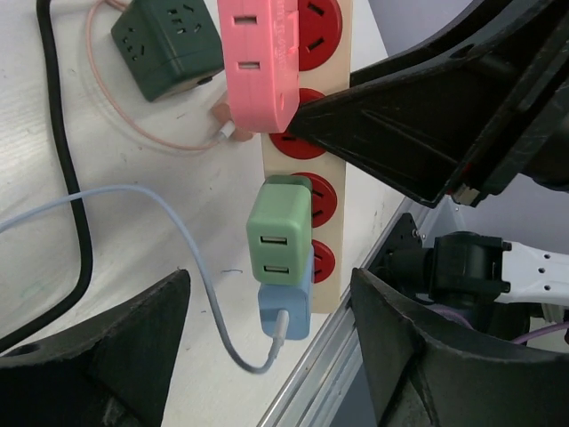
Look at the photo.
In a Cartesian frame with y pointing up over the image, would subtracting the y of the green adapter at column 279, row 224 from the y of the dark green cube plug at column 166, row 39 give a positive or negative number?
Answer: positive
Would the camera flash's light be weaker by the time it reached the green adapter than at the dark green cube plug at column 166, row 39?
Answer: no
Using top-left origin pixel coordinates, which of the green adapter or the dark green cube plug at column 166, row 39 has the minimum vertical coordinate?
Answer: the dark green cube plug
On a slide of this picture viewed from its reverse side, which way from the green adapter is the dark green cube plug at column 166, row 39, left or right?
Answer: right
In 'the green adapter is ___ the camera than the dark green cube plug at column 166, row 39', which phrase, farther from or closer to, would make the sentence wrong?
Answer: farther from
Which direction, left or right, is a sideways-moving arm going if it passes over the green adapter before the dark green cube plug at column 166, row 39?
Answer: left
